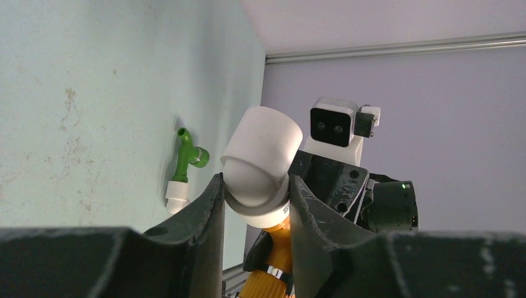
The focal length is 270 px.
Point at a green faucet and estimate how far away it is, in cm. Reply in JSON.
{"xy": [192, 155], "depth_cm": 48.7}
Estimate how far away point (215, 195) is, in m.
0.114
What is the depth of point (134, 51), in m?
0.389
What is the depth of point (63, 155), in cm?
29.6
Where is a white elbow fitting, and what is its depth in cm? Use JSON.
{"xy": [265, 141], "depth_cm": 13.6}
